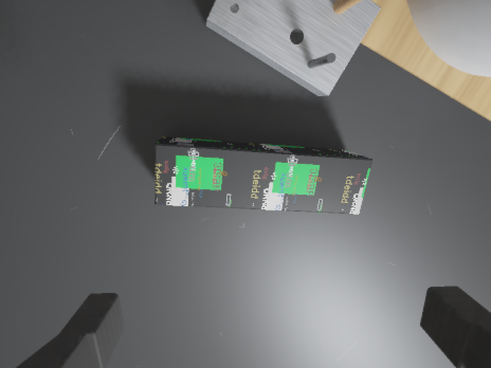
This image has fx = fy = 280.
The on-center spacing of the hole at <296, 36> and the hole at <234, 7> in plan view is 1.4 inches.
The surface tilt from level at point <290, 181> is 0°.
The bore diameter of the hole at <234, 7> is 0.2 inches.
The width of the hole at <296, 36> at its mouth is 0.3 inches.
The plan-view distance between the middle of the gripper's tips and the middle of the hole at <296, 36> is 4.1 inches.
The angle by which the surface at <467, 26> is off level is 88°.
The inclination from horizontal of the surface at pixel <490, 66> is 88°.
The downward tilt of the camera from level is 71°.
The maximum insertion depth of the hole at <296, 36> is 0.4 inches.
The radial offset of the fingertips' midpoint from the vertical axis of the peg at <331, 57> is 3.7 inches.
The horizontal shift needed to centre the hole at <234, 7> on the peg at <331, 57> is 1.9 inches.
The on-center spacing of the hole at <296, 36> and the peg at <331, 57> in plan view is 0.6 inches.
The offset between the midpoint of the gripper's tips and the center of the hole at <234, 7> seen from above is 4.4 inches.
